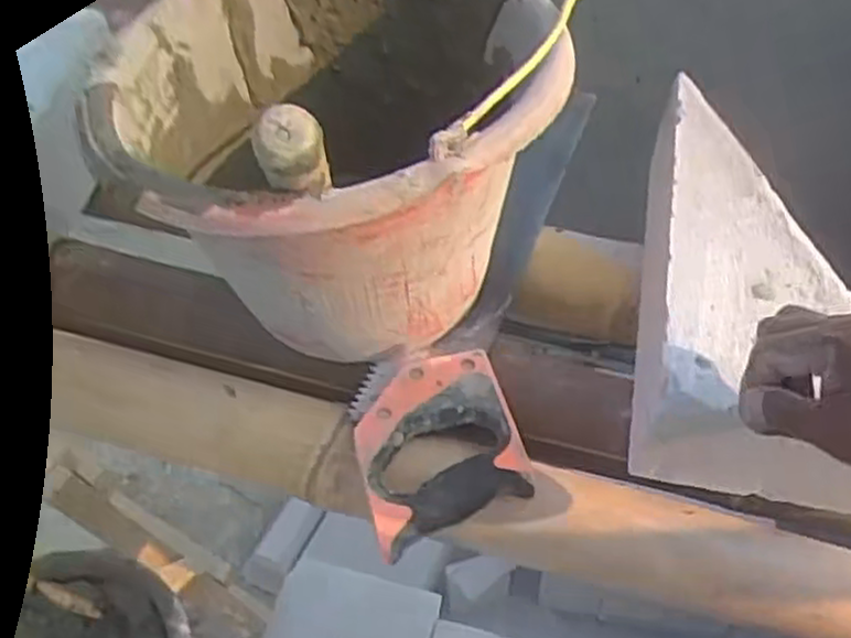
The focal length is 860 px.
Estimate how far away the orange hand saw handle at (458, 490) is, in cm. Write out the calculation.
Edges: (394, 360), (456, 525)
Actual span ≈ 12.4 cm
Apparent span = √((456 − 394)² + (525 − 360)²) = 176 px
Depth = focal length × actual span / apparent span = 860 × 12.4 / 176 = 60.6 cm
